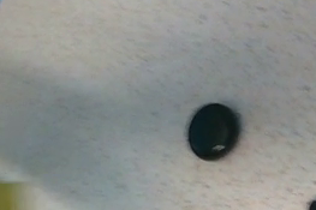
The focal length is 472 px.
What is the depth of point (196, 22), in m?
0.464
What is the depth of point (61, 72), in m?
0.556
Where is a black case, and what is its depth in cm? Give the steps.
Location: (214, 131)
Endpoints: (213, 103), (213, 160)
Size in the image = 160 - 103 = 57 px
Physical size ≈ 4.7 cm
Distance = focal length * physical size / size in the image = 472 * 4.7 / 57 = 38.9 cm
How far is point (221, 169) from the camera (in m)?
0.393
